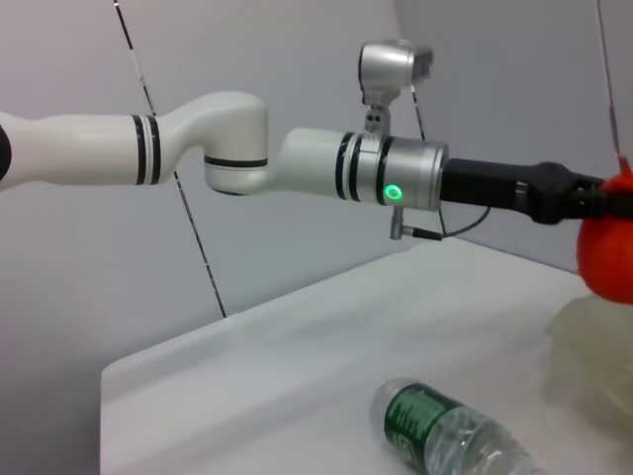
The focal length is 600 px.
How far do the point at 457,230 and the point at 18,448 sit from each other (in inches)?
29.65

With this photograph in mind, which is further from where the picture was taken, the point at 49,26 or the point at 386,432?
the point at 49,26

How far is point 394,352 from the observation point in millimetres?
689

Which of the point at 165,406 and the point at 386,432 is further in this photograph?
the point at 165,406

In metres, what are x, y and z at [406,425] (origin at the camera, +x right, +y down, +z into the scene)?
(0.065, 0.144, 0.464)

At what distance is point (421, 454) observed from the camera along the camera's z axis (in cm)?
44.8

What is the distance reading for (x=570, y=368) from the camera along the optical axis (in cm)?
49.2

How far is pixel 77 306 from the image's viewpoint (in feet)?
2.87

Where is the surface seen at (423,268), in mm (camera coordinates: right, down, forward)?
(155, 46, 918)

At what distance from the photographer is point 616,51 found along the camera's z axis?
585 millimetres

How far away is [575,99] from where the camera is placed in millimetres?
658

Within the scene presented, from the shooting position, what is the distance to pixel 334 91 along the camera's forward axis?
0.94 m

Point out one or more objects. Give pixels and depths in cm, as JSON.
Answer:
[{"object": "orange", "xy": [608, 248], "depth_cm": 43.7}, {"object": "plate", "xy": [593, 346], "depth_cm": 55.2}]

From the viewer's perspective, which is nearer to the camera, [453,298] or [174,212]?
[453,298]

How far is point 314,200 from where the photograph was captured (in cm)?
97.0

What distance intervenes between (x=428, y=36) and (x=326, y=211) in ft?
1.01

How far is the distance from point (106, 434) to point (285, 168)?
388 millimetres

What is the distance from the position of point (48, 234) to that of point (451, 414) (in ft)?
2.08
